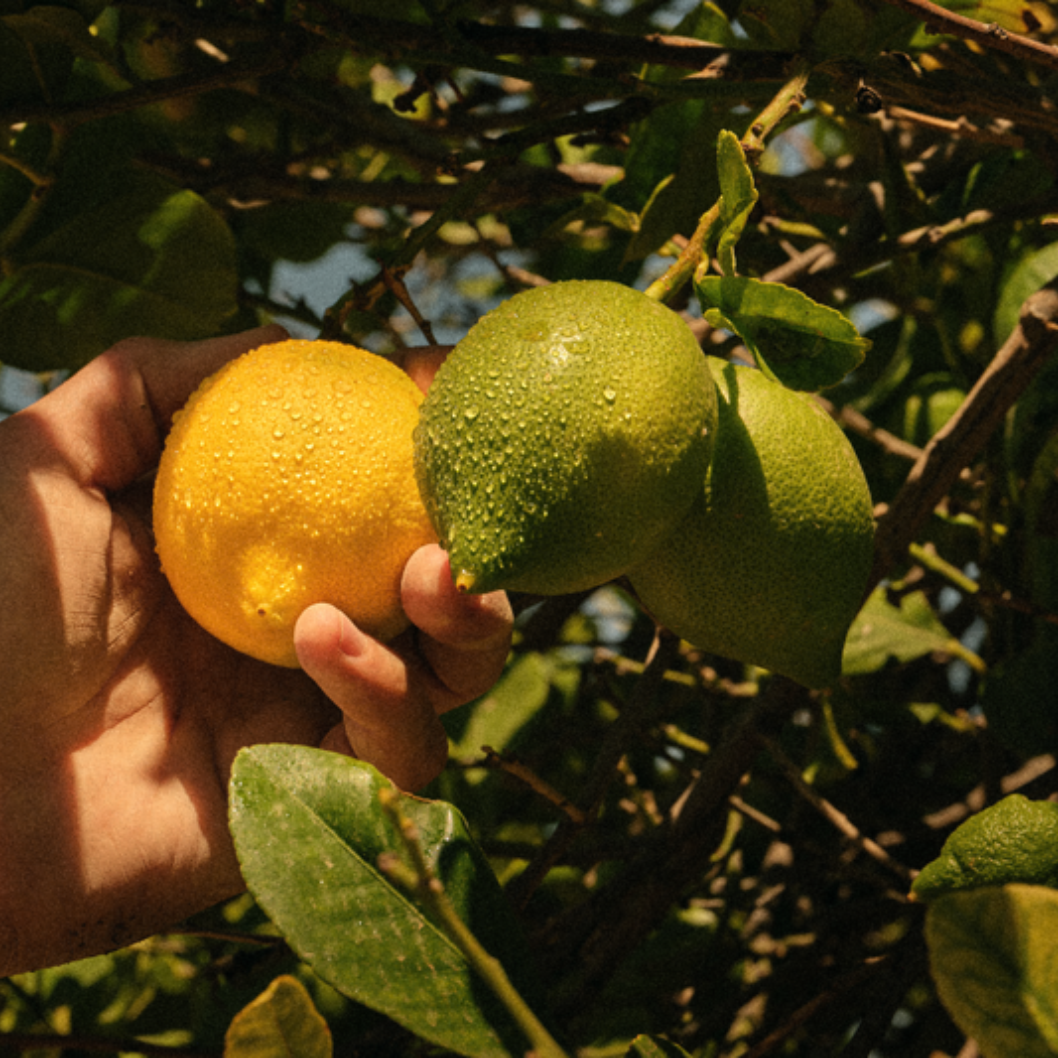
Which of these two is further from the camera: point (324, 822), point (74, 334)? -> Point (74, 334).
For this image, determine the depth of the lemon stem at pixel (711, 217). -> Roughly 313mm.
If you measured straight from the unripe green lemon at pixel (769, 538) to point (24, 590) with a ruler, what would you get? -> Roughly 196mm.
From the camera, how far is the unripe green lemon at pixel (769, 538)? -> Roughly 322mm.
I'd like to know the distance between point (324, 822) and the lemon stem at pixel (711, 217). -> Roughly 143mm.
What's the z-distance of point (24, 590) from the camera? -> Roughly 410mm.
